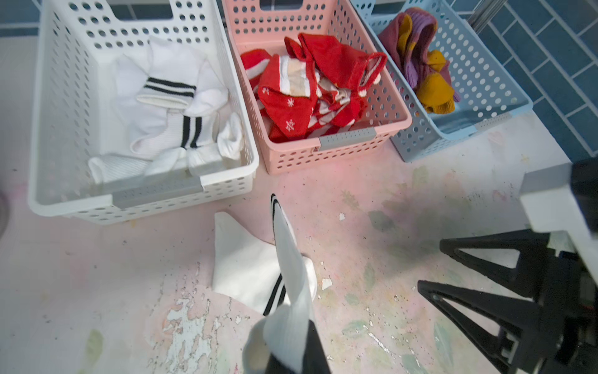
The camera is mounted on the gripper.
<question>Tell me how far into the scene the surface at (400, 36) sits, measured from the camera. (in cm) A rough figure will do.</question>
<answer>Approximately 34 cm</answer>
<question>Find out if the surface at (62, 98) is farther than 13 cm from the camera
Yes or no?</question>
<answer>Yes</answer>
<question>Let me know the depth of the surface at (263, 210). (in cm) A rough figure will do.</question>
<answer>Approximately 30 cm</answer>
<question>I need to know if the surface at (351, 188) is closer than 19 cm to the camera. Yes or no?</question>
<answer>No</answer>
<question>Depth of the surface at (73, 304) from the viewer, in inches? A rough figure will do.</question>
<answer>Approximately 9 in</answer>
